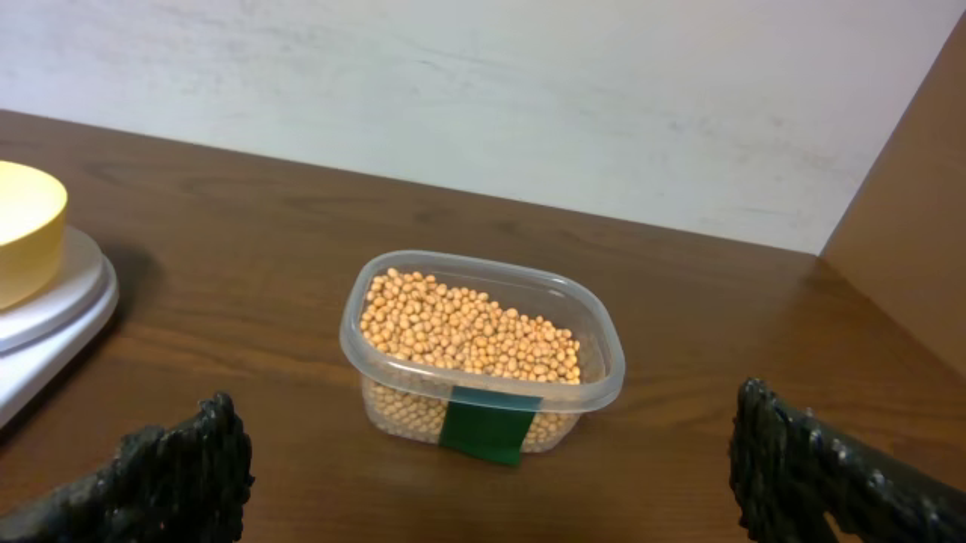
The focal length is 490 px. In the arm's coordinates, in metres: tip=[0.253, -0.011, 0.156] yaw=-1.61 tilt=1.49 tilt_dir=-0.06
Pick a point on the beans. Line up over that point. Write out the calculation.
Beans: at (470, 332)
Where the gripper would land: below the image
Offset right in the image ≈ 0.013 m
Offset up in the image ≈ 0.175 m
Image right, in the arm's axes = (cos(yaw), sin(yaw)) = (cos(-1.61), sin(-1.61)) = (-0.039, -0.999)
Image up, in the arm's axes = (-sin(yaw), cos(yaw)) = (0.999, -0.039)
Move = offset right · image right + offset up · image up = 0.013 · (-0.039, -0.999) + 0.175 · (0.999, -0.039) = (0.174, -0.020) m
Target = tip + move = (0.253, -0.011) + (0.174, -0.020) = (0.427, -0.031) m
Length of the move = √(0.174² + (-0.020)²) = 0.175 m
Lined up before moving (within 0.02 m)? 0.175 ≥ 0.02, so no
